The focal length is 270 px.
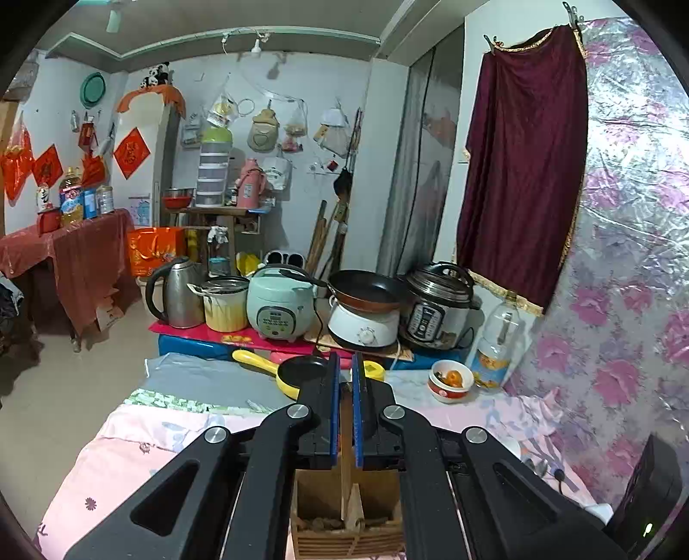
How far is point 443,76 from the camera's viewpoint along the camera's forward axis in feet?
5.57

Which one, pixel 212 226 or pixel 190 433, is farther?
pixel 212 226

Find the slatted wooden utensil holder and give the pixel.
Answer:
(344, 530)

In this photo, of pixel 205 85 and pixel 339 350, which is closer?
pixel 339 350

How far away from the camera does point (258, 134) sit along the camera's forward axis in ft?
5.90

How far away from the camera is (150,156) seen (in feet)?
4.74

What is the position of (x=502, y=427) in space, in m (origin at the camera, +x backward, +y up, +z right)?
(-0.486, -0.317, 0.370)

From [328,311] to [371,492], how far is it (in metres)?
0.72

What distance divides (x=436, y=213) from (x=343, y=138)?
101.8cm

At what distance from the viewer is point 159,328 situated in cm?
73.9

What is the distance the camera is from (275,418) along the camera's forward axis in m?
0.07

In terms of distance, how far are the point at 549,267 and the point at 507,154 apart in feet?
1.55

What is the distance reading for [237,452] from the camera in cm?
6.6

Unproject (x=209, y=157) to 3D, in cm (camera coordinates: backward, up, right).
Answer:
(-153.2, 97.5, -97.5)

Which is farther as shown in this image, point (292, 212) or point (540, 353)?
point (292, 212)

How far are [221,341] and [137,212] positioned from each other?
1755 mm

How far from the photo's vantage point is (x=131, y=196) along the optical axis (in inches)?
60.16

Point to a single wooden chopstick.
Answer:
(345, 435)

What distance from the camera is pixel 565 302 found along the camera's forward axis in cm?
48.2
